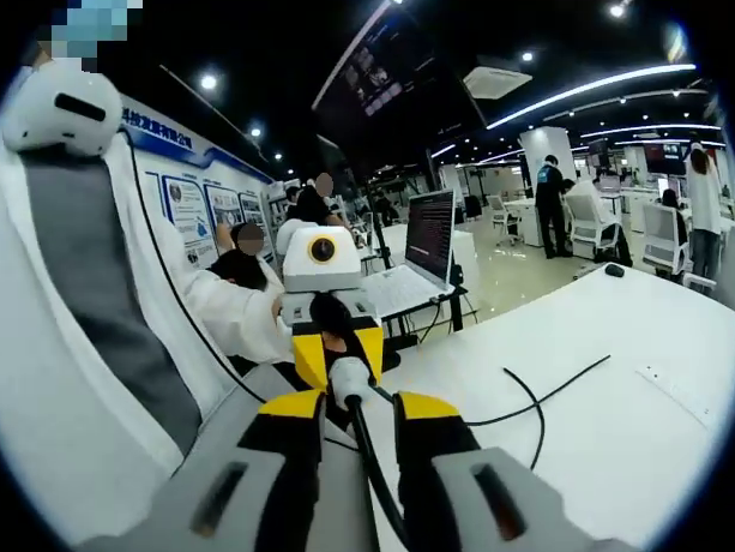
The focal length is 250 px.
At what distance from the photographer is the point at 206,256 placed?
6.718 ft

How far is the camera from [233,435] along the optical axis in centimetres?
21.2

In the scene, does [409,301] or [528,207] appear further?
[528,207]

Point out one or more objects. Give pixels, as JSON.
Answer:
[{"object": "black cable", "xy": [372, 473]}]

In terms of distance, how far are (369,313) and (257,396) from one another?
19.7cm

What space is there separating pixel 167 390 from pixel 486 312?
237.4 cm

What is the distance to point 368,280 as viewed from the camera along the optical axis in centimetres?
85.4

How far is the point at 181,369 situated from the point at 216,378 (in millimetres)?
56

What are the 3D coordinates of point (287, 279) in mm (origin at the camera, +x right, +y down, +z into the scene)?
(-80, 3, 244)

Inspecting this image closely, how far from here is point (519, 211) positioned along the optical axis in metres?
3.67

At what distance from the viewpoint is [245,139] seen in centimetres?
309.4

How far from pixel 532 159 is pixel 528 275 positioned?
13.066ft

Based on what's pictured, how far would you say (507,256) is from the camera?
3.46m

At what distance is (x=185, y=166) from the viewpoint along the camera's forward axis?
1.86 metres

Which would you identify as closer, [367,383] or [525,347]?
[367,383]

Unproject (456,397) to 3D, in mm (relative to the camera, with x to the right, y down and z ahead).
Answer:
(179, 243, 442)

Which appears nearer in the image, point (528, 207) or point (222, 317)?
point (222, 317)

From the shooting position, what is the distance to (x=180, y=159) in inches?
69.77
